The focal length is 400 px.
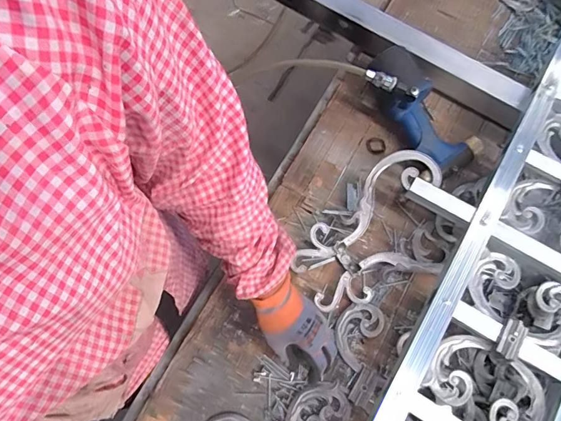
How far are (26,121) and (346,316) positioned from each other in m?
0.533

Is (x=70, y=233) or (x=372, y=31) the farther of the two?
(x=372, y=31)

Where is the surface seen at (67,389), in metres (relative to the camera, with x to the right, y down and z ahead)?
(-0.169, 0.142, 0.312)

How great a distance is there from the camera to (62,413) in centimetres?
40.9

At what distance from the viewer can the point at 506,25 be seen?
832 millimetres

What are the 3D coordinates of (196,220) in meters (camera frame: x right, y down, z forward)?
(-0.092, 0.011, 0.441)

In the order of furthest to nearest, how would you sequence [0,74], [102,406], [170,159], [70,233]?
[102,406] → [170,159] → [70,233] → [0,74]

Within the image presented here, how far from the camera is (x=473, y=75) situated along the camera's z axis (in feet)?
2.361

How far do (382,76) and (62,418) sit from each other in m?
0.641

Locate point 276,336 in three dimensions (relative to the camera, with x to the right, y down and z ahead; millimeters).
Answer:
(-6, 166, 527)

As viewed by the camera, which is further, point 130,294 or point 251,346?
point 251,346

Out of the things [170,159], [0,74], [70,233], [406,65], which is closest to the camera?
[0,74]

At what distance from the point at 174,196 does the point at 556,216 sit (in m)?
0.641

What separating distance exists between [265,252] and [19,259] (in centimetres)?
29.1

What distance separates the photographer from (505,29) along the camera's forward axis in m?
0.825

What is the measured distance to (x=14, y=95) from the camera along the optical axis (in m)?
0.179

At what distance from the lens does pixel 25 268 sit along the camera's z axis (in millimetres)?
215

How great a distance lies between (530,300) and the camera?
618 millimetres

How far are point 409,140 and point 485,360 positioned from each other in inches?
14.67

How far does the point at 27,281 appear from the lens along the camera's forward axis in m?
0.220

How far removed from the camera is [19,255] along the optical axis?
205mm

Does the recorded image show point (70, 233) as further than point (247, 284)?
No

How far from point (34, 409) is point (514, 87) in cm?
81.2
